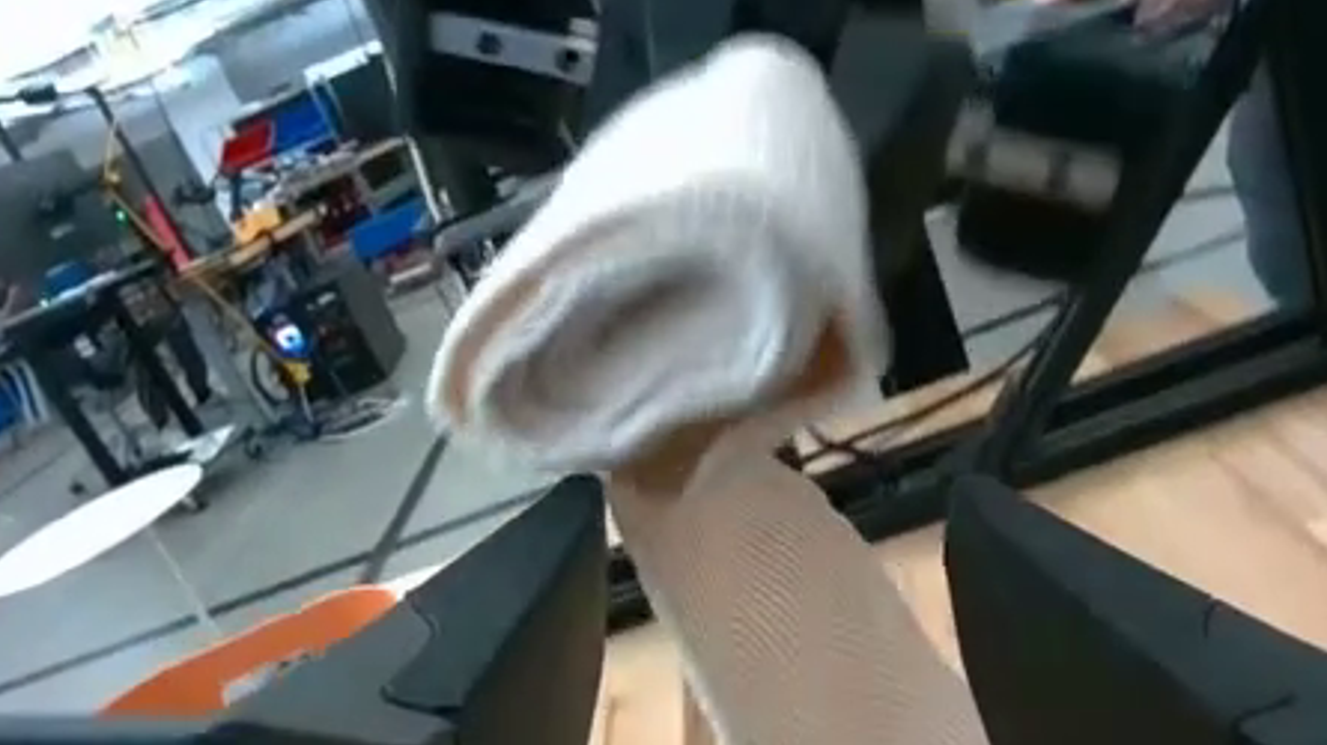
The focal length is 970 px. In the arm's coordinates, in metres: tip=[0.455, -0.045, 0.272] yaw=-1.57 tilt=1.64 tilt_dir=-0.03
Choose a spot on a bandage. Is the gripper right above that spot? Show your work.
Bandage: at (657, 293)
Where the gripper would land: below the picture
Gap right in the picture ≈ -0.005 m
Gap up in the picture ≈ 0.008 m
Picture right, in the arm's axes = (cos(yaw), sin(yaw)) = (cos(-1.57), sin(-1.57)) = (0.001, -1.000)
Picture up, in the arm's axes = (-sin(yaw), cos(yaw)) = (1.000, 0.001)
Move = gap right × picture right + gap up × picture up = -0.005 × (0.001, -1.000) + 0.008 × (1.000, 0.001) = (0.008, 0.005) m
New position = tip + move = (0.455, -0.045) + (0.008, 0.005) = (0.463, -0.040) m
Distance to move = √(0.008² + 0.005²) = 0.009 m
Lined up (within 0.02 m)? 0.009 < 0.02, so yes
